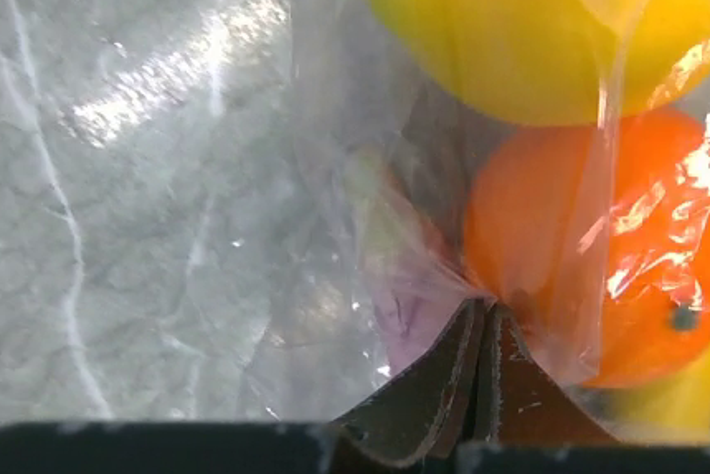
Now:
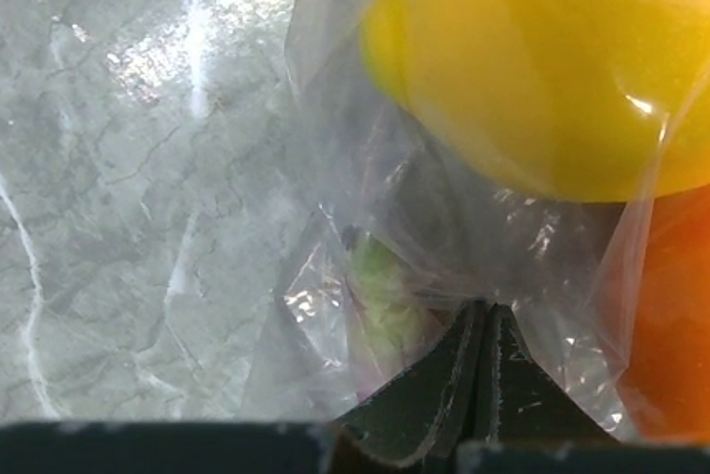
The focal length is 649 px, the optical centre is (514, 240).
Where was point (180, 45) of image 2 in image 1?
[202, 58]
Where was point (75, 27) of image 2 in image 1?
[118, 45]
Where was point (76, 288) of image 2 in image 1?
[112, 262]
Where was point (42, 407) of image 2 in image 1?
[79, 371]
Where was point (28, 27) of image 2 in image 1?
[82, 46]
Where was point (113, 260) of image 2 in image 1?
[144, 237]
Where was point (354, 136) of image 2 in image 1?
[343, 125]
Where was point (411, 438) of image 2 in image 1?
on the gripper
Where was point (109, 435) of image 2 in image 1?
on the gripper
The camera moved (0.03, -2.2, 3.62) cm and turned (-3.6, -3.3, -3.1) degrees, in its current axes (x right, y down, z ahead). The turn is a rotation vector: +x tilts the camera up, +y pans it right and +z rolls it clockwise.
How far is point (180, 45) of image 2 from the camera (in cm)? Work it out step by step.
Same point in image 1: (202, 58)
Lens distortion: small
Corrected for the turn = (202, 58) rotated by (3.6, 3.3, 3.1) degrees = (252, 3)
Disparity in x = 252 - 180 = 72 px
Pixels from centre = 252 - 514 = -262 px
Depth = (focal length * move right - pixels from centre * move ahead) / disparity = (649 * 0.03 - (-262) * 3.62) / 72 = (19.47 - (-948.44)) / 72 = 967.91 / 72 = 13.4 cm
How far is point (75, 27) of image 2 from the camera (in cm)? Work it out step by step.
Same point in image 1: (118, 45)
Lens distortion: too large to triangulate
Depth: about 12.9 cm
